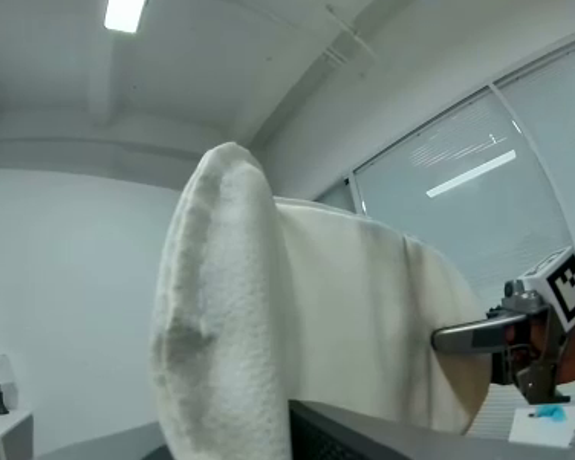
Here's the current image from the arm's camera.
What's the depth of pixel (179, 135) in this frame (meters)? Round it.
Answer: 2.4
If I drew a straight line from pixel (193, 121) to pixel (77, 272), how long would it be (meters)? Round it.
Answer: 2.0
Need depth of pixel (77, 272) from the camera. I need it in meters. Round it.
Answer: 1.3
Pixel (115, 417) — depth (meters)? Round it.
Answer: 1.0
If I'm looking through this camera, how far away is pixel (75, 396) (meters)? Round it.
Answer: 0.9
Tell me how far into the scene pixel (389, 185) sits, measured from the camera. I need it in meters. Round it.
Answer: 1.6
